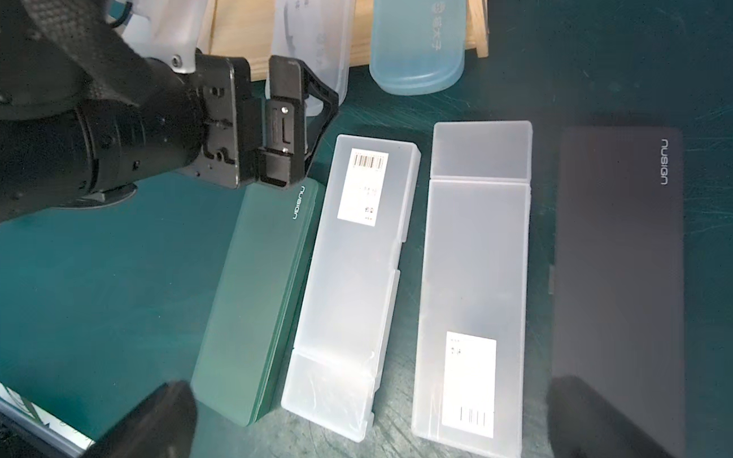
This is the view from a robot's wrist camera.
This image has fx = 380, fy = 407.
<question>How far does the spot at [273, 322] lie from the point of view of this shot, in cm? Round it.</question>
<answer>33 cm.</answer>
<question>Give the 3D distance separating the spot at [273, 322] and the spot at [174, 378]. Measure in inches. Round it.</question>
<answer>5 in.</answer>
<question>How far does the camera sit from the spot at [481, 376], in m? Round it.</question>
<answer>0.26 m.</answer>
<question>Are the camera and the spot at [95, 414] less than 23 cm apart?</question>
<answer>No.</answer>
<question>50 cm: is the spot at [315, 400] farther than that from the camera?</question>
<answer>No.</answer>
